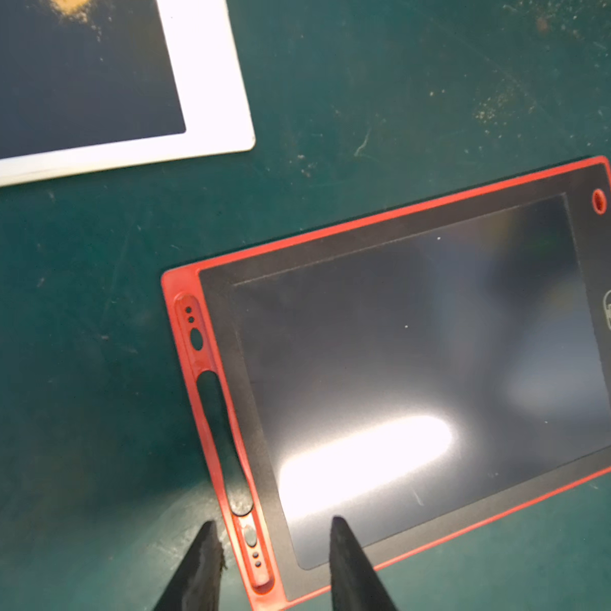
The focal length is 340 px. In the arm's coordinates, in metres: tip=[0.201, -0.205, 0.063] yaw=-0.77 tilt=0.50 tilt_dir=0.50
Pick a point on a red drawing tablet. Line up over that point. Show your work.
Red drawing tablet: at (423, 349)
Where the gripper would land: (254, 456)
Gap right in the image ~ 0.078 m
Gap up in the image ~ 0.043 m
Image right, in the arm's axes = (cos(yaw), sin(yaw)) = (cos(-0.77), sin(-0.77)) = (0.718, -0.696)
Image up, in the arm's axes = (-sin(yaw), cos(yaw)) = (0.696, 0.718)
Move = gap right * image right + gap up * image up = 0.078 * (0.718, -0.696) + 0.043 * (0.696, 0.718) = (0.086, -0.023) m
New position = tip + move = (0.201, -0.205) + (0.086, -0.023) = (0.287, -0.228) m
Distance to move = sqrt(0.086**2 + (-0.023)**2) = 0.089 m
Lined up to begin with (within 0.02 m)? 0.089 >= 0.02, so no
